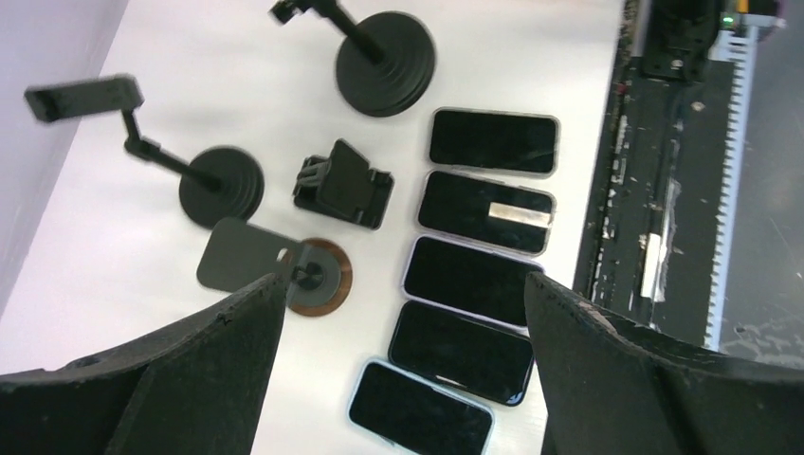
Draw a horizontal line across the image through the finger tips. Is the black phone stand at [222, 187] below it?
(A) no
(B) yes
(A) no
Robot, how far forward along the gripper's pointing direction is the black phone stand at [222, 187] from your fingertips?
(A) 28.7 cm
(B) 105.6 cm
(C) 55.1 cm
(A) 28.7 cm
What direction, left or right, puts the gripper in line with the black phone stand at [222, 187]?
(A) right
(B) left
(B) left
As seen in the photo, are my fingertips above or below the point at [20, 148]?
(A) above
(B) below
(B) below
